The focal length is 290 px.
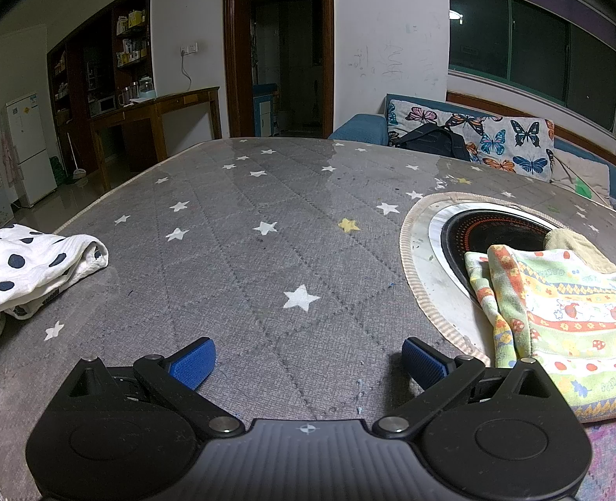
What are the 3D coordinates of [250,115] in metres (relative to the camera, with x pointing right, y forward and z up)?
(-0.511, 2.355, 1.204)

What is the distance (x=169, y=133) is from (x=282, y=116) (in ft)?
4.657

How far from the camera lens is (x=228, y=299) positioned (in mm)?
186

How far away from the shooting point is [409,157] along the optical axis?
467mm

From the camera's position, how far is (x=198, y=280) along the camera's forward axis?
20.2cm

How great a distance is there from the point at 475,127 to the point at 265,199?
64.83 inches

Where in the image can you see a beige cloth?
[573,246]

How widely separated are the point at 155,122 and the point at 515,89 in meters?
2.348

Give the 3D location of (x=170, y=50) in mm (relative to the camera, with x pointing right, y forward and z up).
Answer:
(-1180, 1844, 1733)

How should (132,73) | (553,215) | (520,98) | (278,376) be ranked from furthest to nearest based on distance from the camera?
(132,73) > (520,98) > (553,215) > (278,376)

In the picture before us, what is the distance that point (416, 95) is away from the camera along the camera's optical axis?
1.614 metres

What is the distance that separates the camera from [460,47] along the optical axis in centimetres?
169.9

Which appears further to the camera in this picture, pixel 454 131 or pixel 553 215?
pixel 454 131

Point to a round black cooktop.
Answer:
(491,234)

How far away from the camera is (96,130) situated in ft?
5.963

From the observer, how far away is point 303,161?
42.9cm

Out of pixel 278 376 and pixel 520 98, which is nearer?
pixel 278 376

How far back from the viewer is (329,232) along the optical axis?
0.255 m
